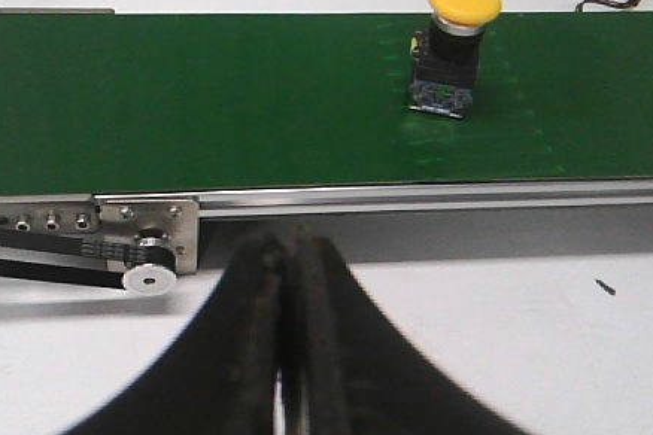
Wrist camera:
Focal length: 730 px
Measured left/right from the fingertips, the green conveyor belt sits eleven centimetres to the left.
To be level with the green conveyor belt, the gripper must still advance thirty centimetres.
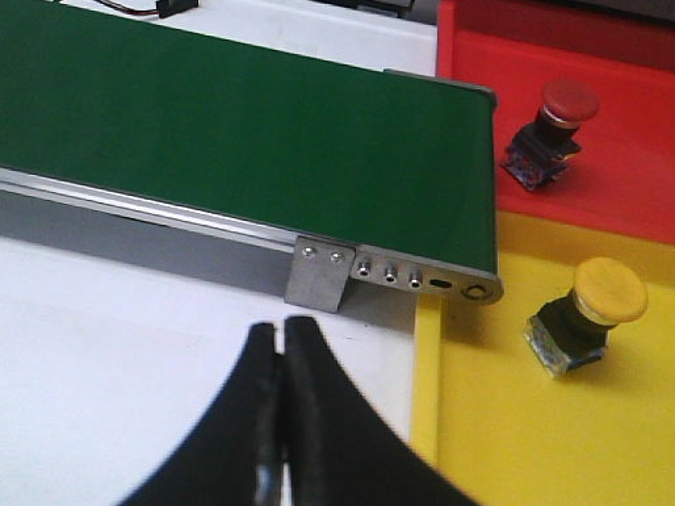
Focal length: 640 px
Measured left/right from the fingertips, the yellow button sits seventeen centimetres to the right.
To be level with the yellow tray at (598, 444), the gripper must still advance nineteen centimetres.
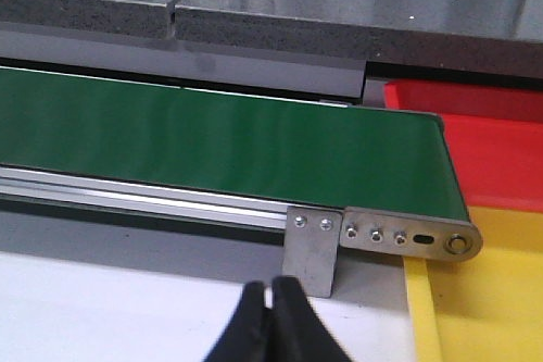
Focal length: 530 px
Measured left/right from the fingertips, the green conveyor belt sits three centimetres to the left.
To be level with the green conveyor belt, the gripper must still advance twenty-six centimetres.
